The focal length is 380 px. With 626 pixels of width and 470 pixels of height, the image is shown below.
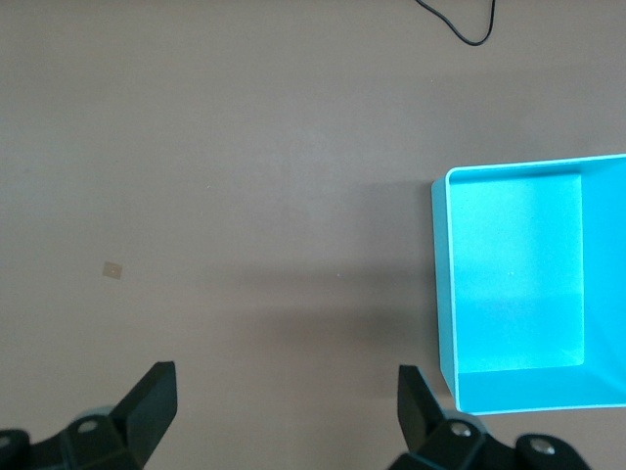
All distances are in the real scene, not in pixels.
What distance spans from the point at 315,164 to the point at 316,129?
50 millimetres

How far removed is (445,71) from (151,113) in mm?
442

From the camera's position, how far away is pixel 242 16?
0.55 meters

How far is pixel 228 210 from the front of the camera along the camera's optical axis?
576 millimetres

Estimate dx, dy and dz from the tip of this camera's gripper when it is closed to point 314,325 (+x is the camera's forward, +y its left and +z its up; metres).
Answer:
(0.422, -0.009, -0.078)

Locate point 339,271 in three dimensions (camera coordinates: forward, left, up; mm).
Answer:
(578, -37, -54)

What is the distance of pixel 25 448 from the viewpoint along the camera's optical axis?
0.10m

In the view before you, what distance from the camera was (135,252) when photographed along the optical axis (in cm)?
58.6

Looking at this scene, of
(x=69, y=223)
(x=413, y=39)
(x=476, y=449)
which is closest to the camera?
(x=476, y=449)

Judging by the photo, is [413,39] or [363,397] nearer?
[413,39]

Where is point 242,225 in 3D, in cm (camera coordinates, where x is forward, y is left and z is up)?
(57.7, 11.2, 1.6)

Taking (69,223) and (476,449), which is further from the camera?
(69,223)

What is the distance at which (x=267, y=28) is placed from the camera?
1.814ft

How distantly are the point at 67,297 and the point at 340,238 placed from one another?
44.3cm

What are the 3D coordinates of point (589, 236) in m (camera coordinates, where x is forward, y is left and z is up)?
(0.549, -0.401, 0.000)

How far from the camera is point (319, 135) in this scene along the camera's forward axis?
563 mm

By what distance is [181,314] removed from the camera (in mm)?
591

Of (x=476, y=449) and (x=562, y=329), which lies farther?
(x=562, y=329)

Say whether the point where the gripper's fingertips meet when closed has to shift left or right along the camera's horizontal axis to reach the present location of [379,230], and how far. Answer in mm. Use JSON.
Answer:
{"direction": "right", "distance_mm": 106}

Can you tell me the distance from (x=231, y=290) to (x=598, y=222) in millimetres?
543

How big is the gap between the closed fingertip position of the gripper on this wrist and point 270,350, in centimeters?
44.7

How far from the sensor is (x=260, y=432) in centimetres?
60.2

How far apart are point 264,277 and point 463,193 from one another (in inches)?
12.77

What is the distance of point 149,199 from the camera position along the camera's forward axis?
579 millimetres

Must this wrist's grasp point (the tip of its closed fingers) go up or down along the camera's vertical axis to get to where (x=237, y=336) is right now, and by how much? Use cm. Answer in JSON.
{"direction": "down", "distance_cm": 9.6}

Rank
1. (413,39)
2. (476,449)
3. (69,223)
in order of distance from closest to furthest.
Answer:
(476,449), (413,39), (69,223)

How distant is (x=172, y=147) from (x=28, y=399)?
47.3cm
